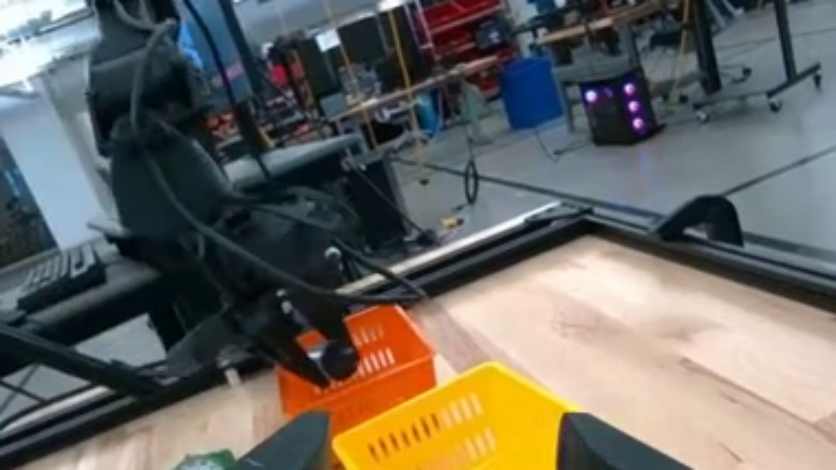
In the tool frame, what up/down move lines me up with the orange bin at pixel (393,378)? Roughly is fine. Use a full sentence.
The gripper's vertical error to the orange bin at pixel (393,378), expressed in its own frame, is 15 cm down.
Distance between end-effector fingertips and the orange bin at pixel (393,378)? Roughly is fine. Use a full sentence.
The distance separating the orange bin at pixel (393,378) from the fingertips is 38 cm.
